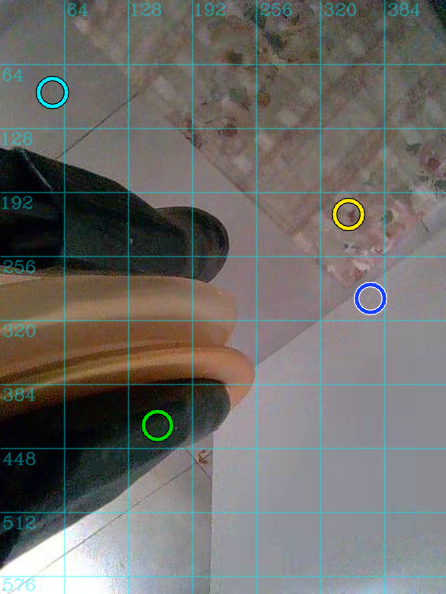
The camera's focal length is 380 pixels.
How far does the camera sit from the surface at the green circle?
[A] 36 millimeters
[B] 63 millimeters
[B]
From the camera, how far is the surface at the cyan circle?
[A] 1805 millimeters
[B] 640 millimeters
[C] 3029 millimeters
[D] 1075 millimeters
[B]
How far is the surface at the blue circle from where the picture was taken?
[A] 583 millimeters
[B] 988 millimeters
[A]
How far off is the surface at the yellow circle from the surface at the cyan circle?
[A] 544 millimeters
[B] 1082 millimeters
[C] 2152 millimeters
[A]
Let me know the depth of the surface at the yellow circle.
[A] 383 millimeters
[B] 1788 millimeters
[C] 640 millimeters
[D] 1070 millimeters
[C]
